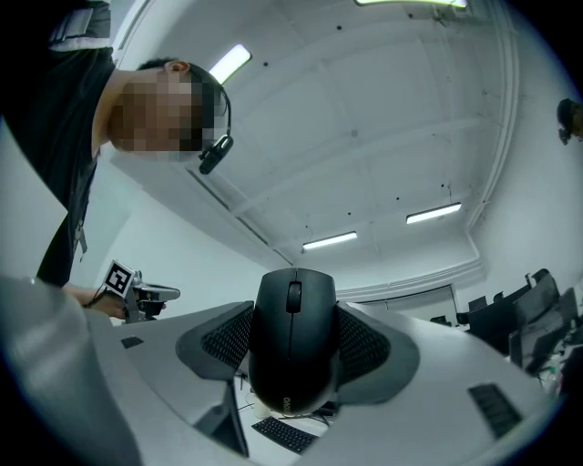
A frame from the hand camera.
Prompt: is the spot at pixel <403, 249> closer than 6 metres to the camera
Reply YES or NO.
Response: YES

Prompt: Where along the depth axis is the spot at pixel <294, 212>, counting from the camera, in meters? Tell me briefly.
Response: It's 3.09 metres away.

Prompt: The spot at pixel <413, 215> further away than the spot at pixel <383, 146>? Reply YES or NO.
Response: YES

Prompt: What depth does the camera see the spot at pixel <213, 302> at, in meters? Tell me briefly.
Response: Close to 2.04 metres.

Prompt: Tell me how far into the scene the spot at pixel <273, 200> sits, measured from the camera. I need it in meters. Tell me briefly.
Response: Roughly 2.87 metres from the viewpoint.

